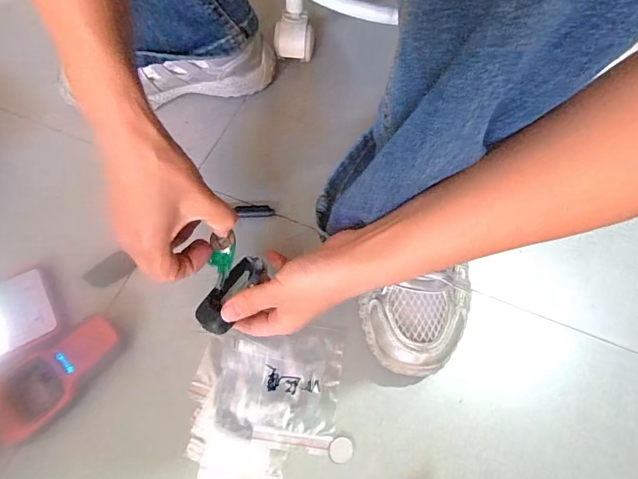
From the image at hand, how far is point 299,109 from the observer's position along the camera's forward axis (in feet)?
1.63

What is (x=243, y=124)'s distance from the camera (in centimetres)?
48.4

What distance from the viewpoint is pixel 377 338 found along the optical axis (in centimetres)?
35.0

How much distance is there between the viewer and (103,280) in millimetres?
398

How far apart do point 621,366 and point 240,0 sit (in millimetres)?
523

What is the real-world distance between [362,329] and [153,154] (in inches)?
9.32

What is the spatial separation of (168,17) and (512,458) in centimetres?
51.0

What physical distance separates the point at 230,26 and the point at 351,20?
21.3cm

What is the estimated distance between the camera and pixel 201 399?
351 millimetres

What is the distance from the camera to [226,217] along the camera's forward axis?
0.937 feet

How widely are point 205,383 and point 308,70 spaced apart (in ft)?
1.28

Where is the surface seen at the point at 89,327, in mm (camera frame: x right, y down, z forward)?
(-207, 80, 363)

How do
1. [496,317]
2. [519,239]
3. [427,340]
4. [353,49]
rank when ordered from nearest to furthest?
1. [519,239]
2. [427,340]
3. [496,317]
4. [353,49]

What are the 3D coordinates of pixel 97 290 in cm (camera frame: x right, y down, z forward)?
(-21.6, 5.0, 39.0)

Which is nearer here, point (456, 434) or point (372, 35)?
point (456, 434)

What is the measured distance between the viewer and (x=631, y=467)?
0.34m

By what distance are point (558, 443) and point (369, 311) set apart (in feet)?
0.65

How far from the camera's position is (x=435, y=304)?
1.120 ft

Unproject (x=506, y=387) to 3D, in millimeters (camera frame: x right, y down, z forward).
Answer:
(170, 134, 365)

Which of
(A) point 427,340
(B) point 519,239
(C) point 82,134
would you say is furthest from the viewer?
(C) point 82,134

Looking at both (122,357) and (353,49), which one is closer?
(122,357)

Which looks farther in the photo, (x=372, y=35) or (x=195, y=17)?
(x=372, y=35)

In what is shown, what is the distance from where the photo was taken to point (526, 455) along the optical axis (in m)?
0.34
